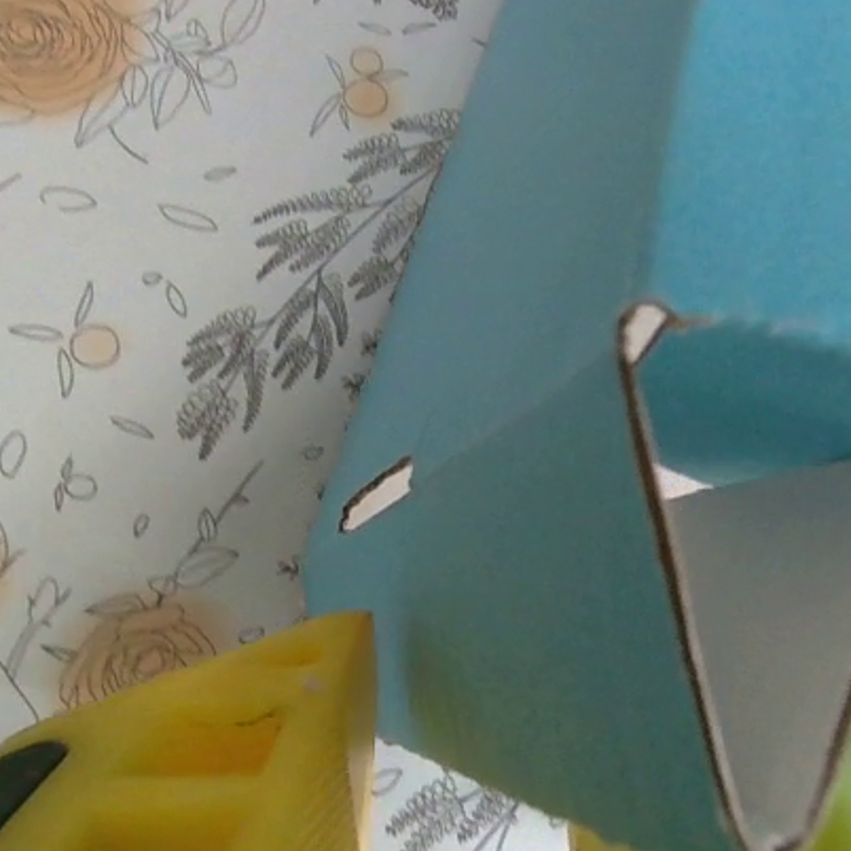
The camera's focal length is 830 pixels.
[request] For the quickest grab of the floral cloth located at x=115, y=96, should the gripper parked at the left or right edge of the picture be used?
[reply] Left.
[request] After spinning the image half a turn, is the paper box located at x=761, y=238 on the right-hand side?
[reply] No.
